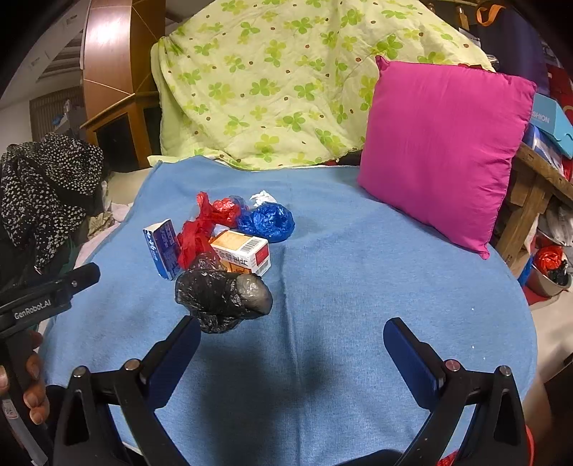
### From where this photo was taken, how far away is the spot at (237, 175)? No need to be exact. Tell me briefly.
Roughly 27 in.

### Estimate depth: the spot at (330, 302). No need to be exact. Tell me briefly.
I'd say 11 in.

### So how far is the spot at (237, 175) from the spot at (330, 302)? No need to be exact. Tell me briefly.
About 22 in apart.

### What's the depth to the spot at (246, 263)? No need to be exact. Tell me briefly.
Its depth is about 11 in.

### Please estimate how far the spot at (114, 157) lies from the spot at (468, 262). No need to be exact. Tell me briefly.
Roughly 56 in in a straight line.

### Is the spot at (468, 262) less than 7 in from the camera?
Nope

